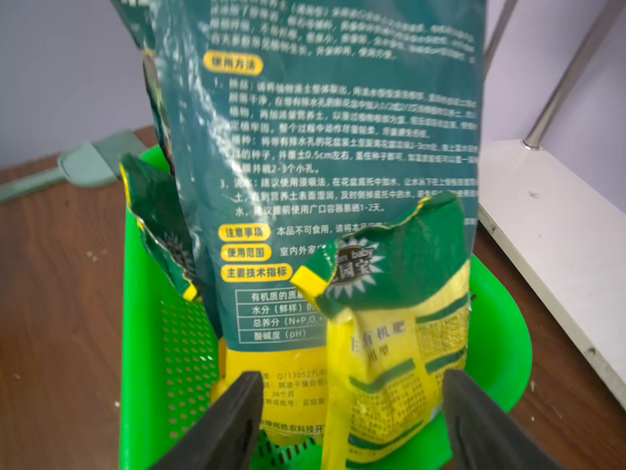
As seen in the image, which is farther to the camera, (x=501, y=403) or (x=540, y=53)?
(x=540, y=53)

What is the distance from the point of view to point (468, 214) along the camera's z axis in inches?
6.89

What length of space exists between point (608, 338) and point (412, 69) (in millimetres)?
280

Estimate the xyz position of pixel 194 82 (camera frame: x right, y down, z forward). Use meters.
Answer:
(-0.062, -0.075, 0.146)

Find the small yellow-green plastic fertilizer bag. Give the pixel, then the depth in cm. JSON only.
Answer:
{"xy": [398, 366], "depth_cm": 14.4}

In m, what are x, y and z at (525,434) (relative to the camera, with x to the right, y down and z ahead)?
(0.053, 0.046, 0.060)

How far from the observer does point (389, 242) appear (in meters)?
0.136

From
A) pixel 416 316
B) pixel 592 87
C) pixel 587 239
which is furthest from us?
pixel 592 87

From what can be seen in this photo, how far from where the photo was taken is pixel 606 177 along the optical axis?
0.357 meters

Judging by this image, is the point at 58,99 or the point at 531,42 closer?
the point at 531,42

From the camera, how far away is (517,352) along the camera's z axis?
0.179m

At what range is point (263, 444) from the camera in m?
0.224

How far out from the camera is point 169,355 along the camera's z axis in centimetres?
19.5

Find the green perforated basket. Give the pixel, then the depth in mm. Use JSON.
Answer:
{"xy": [149, 366], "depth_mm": 179}

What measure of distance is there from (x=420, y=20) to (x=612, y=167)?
42.3 centimetres

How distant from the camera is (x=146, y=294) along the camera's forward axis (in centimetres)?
20.8

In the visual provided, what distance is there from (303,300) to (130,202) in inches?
4.75

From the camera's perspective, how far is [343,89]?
15.3cm

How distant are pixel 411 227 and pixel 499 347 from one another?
0.131m
